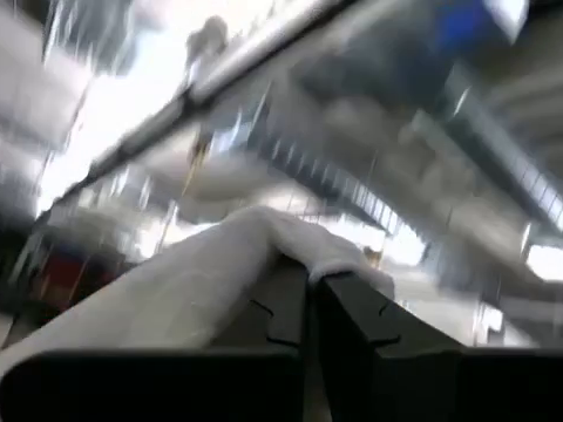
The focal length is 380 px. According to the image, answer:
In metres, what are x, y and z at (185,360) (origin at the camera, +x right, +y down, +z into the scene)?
(-0.008, 0.013, 0.033)

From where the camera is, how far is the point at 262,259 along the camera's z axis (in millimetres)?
100

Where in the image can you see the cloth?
[184,298]

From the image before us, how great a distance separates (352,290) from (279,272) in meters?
0.019

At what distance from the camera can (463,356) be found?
36 millimetres

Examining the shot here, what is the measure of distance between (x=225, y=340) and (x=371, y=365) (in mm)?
23

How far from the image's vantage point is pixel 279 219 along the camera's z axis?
108 millimetres

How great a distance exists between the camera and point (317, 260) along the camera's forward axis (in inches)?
3.72

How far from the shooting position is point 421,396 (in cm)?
4.4

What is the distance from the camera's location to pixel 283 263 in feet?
0.316

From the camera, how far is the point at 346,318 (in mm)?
70

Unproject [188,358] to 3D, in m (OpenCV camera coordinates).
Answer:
(-0.008, 0.013, 0.033)

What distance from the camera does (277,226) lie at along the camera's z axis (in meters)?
0.105
